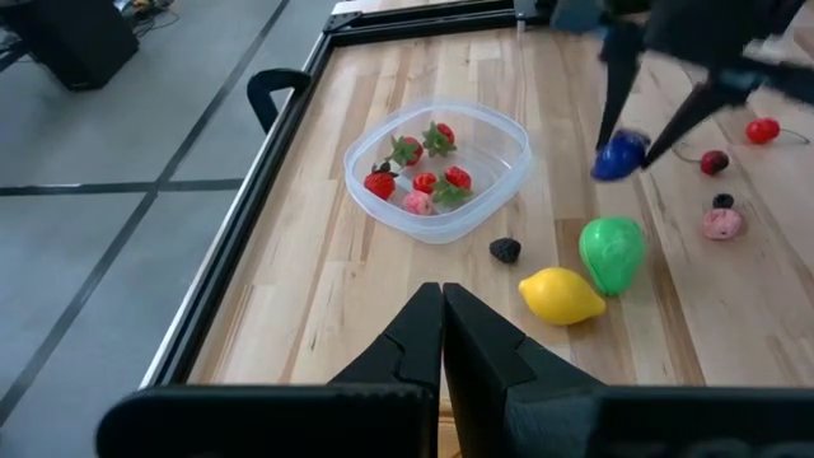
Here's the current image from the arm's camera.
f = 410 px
Could you estimate the x, y, z coordinates of the red cherry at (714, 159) relative to the camera? I'd like them in inches, and the axes are x right, y down, z forward.
(11.7, -2.8, 15.6)
Find the displacement vector from the gripper fingertips to the black berry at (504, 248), in inches, with components along the camera axes, x right, y down, z forward.
(3.0, -0.2, 10.4)
